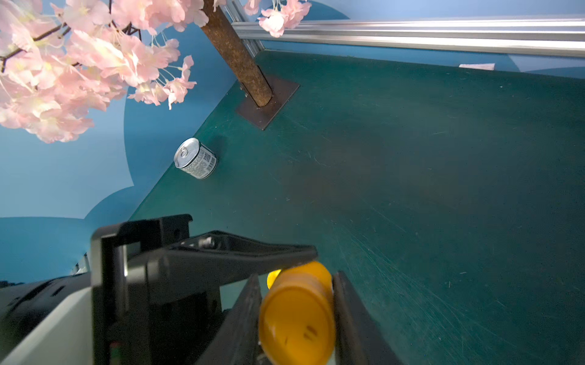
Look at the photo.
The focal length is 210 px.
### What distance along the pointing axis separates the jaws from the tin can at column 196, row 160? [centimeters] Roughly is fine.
37 cm

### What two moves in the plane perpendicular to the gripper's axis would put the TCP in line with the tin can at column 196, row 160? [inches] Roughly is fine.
left 9 in, then down 4 in

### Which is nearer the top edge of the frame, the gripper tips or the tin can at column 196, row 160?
the tin can at column 196, row 160

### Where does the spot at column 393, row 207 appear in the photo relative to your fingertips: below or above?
above

